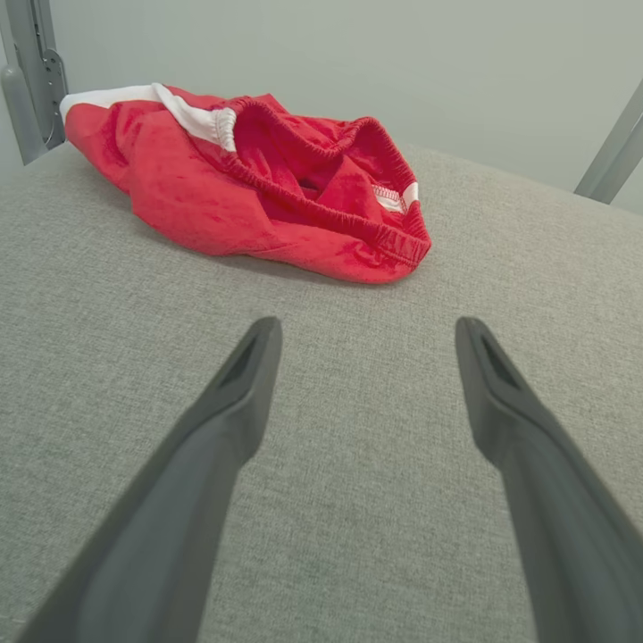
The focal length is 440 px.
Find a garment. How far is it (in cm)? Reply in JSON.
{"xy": [257, 181], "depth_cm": 25.8}
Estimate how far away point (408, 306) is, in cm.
26.7
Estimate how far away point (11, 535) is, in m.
0.158
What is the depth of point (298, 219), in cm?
27.1
